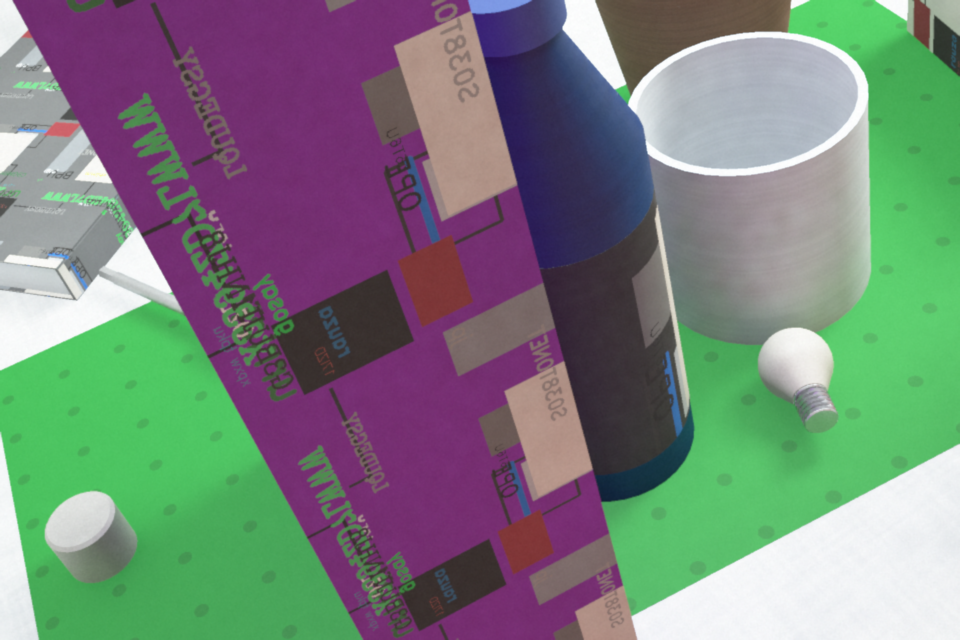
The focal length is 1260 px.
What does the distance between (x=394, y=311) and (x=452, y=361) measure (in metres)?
0.019

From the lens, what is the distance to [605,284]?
1.180 feet

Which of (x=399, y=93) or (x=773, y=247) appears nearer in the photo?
(x=399, y=93)

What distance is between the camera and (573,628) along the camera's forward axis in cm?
29.9

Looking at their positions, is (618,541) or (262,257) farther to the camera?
(618,541)

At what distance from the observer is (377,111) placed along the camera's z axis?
0.194 m

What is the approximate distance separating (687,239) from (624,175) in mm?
101

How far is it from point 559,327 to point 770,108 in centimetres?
16.3

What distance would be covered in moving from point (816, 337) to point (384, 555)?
0.728 ft

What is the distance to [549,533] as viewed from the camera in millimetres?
274

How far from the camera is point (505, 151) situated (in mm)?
209

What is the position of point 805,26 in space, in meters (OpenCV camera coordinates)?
(0.153, -0.138, 0.594)

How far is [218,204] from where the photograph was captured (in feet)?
0.629

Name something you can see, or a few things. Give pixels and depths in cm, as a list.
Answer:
- mug (763, 219): 41.9 cm
- bulb (800, 375): 42.0 cm

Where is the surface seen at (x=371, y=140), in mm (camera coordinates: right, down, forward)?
(-17, -28, 197)

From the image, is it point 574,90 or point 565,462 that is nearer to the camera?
point 565,462

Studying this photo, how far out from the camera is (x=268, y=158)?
19.1 centimetres

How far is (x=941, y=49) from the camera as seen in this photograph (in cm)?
54.8
